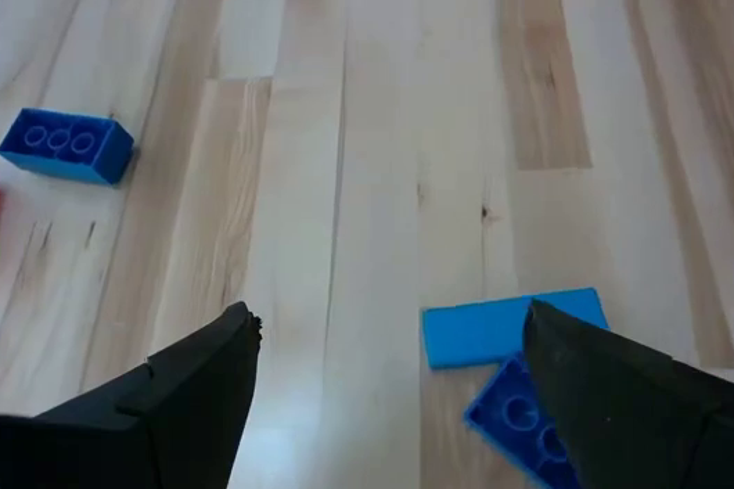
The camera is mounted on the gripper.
(1) gap between jaw tips and the studded blue brick at 526,421 (inches)? Reply in plain English.
Solution: The gap from the gripper tips to the studded blue brick at 526,421 is around 3.8 in.
